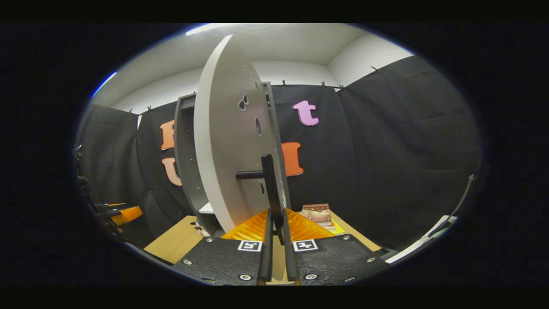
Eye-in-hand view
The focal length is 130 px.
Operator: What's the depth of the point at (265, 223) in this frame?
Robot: About 4.4 inches.
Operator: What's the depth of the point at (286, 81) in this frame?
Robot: About 40.5 inches.
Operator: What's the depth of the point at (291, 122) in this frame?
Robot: About 38.3 inches.
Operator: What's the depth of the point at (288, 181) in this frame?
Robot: About 39.7 inches.
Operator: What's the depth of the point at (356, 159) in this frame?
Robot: About 38.4 inches.
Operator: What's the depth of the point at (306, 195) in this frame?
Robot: About 40.0 inches.
